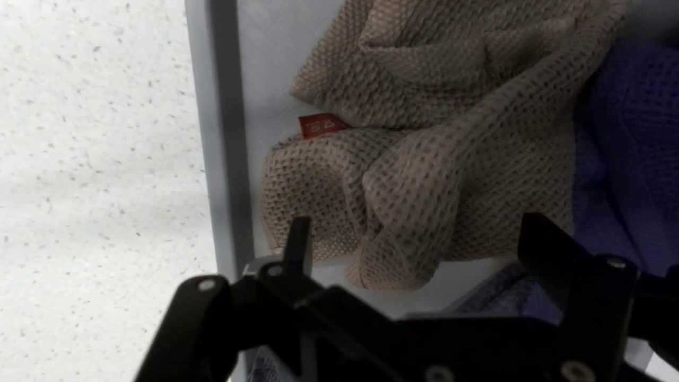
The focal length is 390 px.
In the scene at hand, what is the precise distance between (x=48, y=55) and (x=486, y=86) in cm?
22.0

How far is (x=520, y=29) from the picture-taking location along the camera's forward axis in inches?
7.31

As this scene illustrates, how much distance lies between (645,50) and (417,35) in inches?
3.82

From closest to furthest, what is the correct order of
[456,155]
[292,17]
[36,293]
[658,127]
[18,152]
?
1. [456,155]
2. [658,127]
3. [292,17]
4. [18,152]
5. [36,293]

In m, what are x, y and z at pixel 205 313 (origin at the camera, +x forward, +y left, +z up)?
(0.095, 0.034, -0.031)

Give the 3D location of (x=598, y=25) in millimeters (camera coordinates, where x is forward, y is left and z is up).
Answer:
(168, -111, 70)

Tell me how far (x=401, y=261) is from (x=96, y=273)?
20.6 centimetres

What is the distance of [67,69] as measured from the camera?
0.20m

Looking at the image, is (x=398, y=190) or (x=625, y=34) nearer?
(x=398, y=190)

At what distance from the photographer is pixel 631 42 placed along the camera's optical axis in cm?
17.3

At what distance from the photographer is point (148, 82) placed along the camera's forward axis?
0.20 m

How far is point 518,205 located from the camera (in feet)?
0.56

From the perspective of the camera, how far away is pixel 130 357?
27.9cm

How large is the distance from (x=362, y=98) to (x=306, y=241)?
0.10 m

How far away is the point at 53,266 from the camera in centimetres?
24.6

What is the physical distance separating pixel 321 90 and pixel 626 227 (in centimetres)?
18.8

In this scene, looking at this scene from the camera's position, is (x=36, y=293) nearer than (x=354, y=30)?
No

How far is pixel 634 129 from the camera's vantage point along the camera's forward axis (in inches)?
6.81

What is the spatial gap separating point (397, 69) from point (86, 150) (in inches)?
6.97

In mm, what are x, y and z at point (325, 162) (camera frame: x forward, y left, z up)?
(187, 8, 12)

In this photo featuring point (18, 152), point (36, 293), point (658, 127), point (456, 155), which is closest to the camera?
point (456, 155)

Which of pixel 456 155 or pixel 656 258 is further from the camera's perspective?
pixel 656 258

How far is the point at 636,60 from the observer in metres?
0.17
